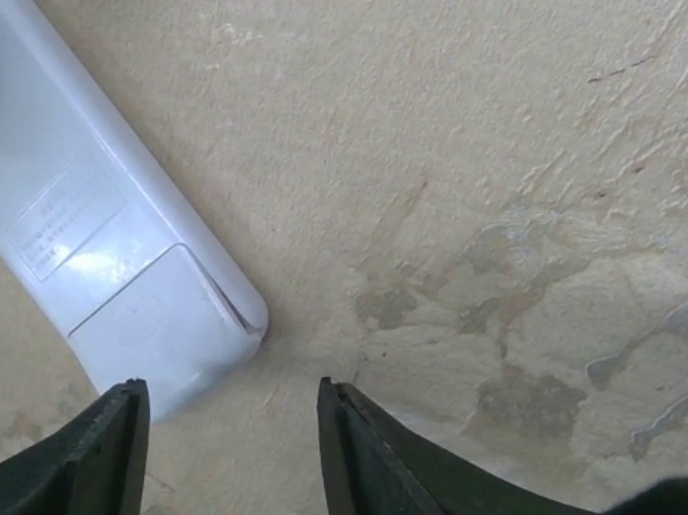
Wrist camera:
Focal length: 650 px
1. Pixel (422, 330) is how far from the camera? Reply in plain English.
The depth is 17.6 centimetres.
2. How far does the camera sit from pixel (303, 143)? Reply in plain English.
17.0 centimetres, roughly.
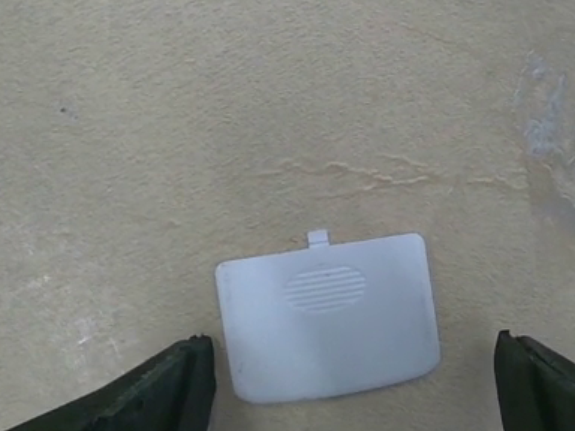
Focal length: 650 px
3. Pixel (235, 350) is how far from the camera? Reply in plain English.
The depth is 15.0 centimetres.
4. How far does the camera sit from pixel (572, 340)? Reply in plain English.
15.7 centimetres, roughly.
